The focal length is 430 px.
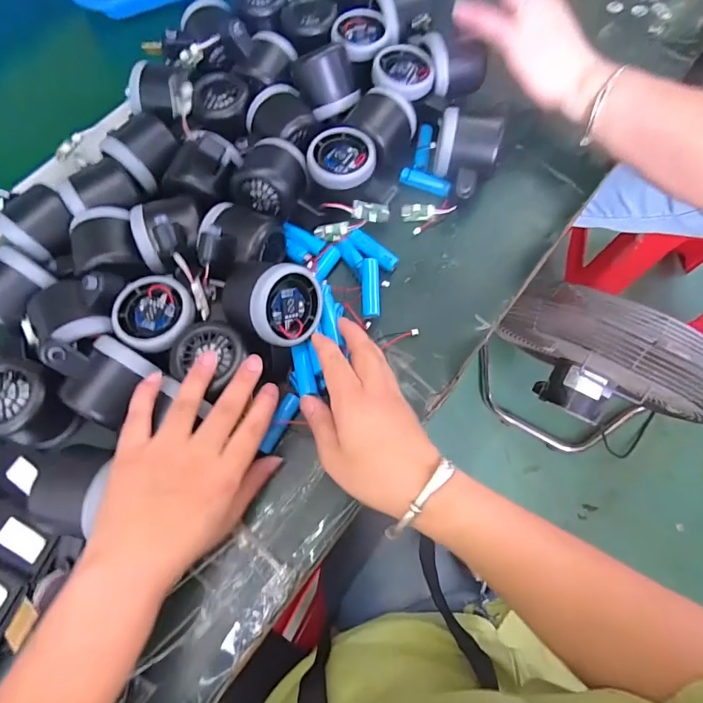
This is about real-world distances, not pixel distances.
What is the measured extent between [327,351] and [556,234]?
0.247 meters

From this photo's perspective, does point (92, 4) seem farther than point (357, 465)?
Yes

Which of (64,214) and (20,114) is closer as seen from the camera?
(64,214)

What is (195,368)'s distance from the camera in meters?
0.291

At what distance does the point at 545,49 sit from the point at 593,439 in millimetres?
941

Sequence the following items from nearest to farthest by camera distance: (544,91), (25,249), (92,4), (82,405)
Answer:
1. (82,405)
2. (25,249)
3. (544,91)
4. (92,4)

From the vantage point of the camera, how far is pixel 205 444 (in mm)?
275

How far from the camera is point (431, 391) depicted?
35.2 cm

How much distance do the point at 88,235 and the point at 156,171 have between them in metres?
0.084

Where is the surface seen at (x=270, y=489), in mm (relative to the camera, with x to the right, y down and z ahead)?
(-60, 103, 323)

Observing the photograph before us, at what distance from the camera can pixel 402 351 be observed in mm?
366

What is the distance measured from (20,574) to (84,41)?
31.12 inches

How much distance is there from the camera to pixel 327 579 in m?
0.518

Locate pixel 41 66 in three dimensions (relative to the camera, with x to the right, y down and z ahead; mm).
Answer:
(-488, -450, 684)

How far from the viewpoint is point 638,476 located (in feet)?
3.383

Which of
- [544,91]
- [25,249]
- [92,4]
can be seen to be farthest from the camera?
[92,4]

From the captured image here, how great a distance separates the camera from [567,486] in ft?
3.410

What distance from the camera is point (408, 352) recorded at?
1.203ft

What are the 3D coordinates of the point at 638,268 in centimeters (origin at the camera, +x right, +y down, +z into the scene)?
(57.1, -16.4, 86.2)

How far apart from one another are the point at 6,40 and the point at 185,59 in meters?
0.424

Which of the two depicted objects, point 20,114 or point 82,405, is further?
point 20,114

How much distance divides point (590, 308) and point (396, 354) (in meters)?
0.480

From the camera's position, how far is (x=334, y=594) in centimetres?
49.9
